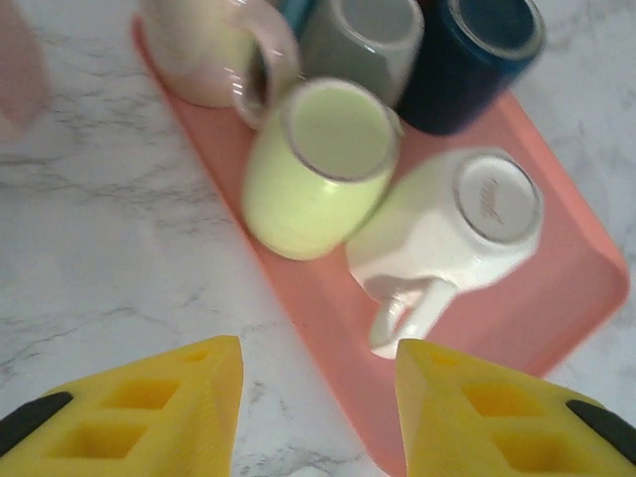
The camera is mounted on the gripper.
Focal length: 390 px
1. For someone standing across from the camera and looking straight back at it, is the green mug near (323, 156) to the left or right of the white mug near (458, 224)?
Right
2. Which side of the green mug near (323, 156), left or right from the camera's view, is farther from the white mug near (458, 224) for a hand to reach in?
Left
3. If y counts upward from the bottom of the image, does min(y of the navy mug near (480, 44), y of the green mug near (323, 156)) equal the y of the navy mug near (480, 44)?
No
